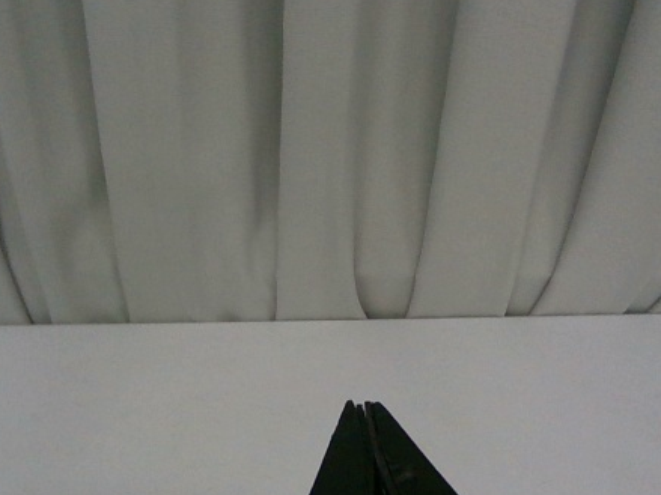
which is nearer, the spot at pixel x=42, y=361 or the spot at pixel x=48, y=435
spot at pixel x=48, y=435
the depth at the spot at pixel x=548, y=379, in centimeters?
51.4
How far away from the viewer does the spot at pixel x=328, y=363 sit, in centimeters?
52.4
